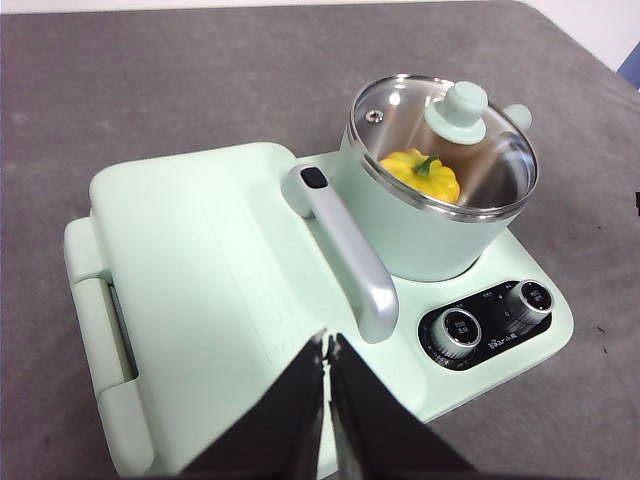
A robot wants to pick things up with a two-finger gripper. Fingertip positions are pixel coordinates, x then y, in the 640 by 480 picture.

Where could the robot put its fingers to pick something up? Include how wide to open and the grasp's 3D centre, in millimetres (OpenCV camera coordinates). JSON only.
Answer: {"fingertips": [[290, 267], [378, 240]], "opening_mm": 72, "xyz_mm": [6, 9, 322]}

